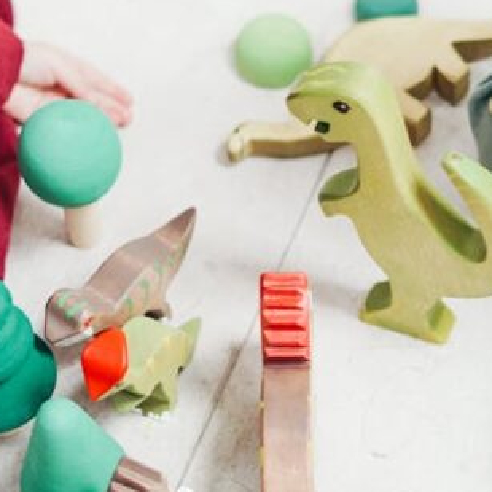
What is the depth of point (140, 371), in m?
0.957
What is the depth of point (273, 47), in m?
1.120
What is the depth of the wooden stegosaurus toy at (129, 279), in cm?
97.2
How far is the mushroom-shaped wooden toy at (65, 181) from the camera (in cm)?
96.7
